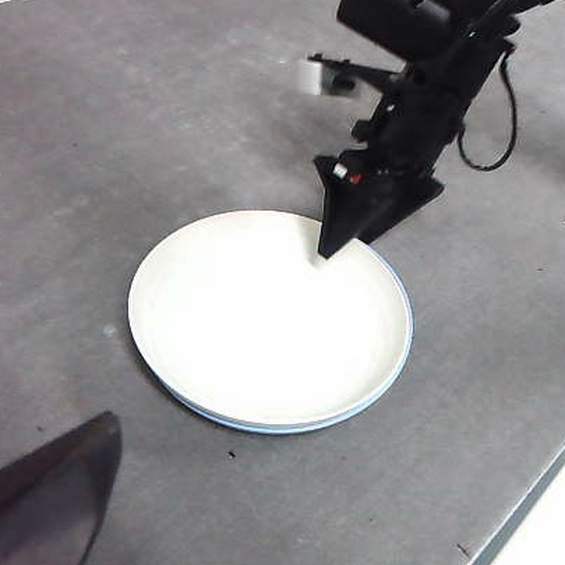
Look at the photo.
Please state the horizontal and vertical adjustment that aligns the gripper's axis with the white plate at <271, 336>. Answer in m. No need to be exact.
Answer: Shift 0.07 m to the left and 0.14 m down.
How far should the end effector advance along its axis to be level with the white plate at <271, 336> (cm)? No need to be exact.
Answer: Roughly 32 cm.
